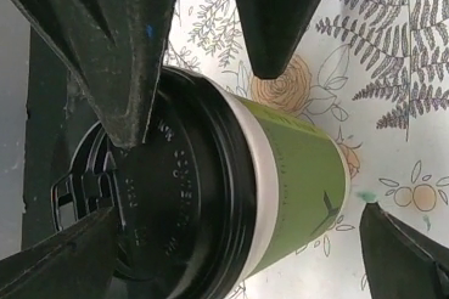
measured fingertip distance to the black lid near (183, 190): 2 centimetres
